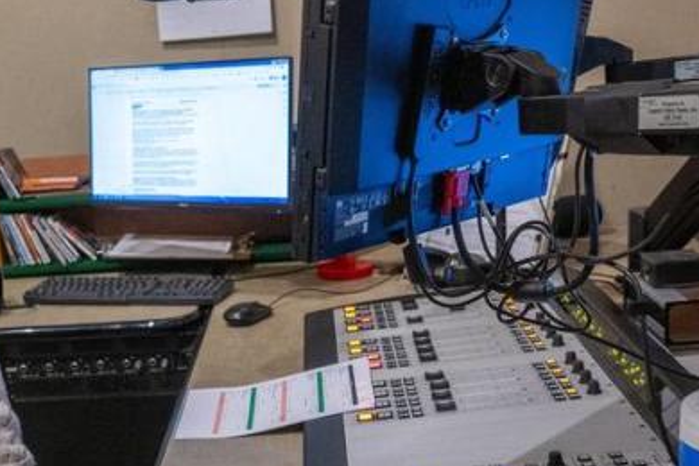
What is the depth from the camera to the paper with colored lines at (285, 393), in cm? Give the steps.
Opposite edges: (175, 424), (373, 388)
Physical span parallel to the image plane ≈ 27.4 cm
Span in pixels = √((373 − 175)² + (424 − 388)²) = 201 px
Focal length ≈ 1170 px
Depth = focal length × physical span ÷ span in pixels = 1170 × 27.4 ÷ 201 = 159.5 cm
